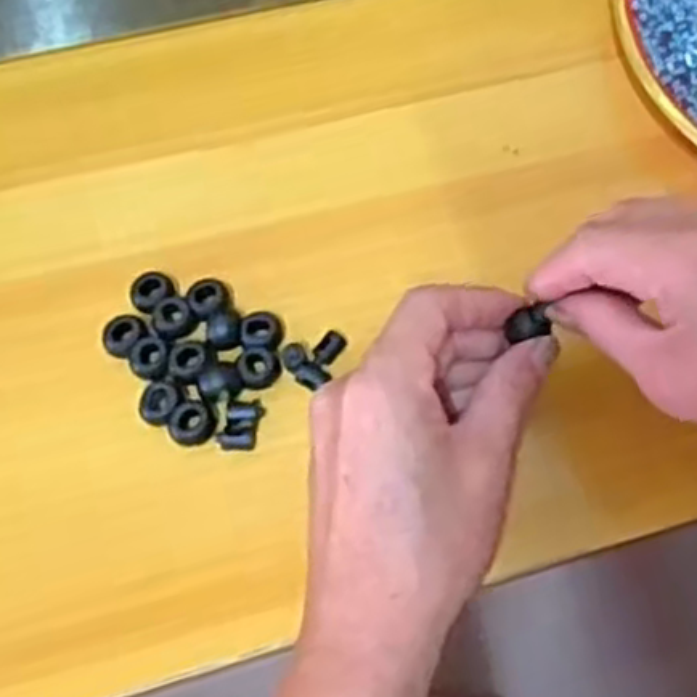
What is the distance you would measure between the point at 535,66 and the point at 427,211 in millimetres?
115

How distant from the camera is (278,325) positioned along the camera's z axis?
44.4 cm

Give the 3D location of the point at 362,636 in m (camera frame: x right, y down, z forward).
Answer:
(0.006, 0.090, 0.353)

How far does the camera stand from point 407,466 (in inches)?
14.02

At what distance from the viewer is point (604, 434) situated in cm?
48.8

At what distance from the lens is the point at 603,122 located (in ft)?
1.589

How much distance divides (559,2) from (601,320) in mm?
236

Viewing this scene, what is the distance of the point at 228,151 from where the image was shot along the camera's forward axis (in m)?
0.493

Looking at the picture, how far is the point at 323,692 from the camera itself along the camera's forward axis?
0.352 metres

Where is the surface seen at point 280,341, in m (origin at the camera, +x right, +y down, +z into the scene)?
(-0.026, -0.005, 0.443)

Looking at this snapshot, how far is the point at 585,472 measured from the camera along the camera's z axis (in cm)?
48.7

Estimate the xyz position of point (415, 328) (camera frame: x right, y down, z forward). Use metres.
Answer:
(0.024, -0.008, 0.372)

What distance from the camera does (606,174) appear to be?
1.527 feet

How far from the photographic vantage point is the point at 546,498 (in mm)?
488

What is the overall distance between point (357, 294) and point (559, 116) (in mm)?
136
